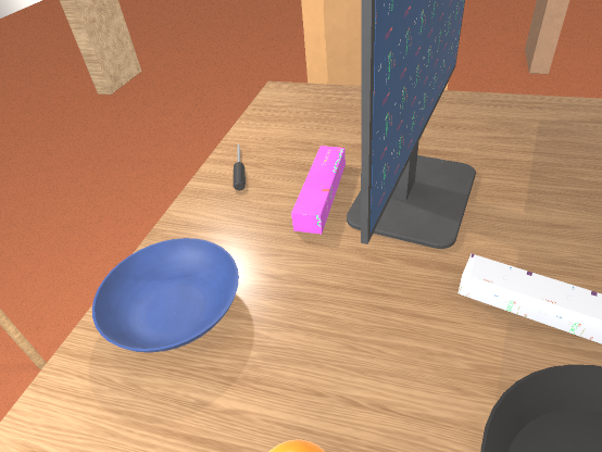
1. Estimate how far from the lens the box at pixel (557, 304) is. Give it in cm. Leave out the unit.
51.4
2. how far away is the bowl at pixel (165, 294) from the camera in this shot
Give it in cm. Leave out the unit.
62.3
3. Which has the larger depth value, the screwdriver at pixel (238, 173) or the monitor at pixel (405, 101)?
screwdriver
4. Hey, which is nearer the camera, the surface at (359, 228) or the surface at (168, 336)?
surface at (168, 336)
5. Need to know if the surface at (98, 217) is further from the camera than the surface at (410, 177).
yes
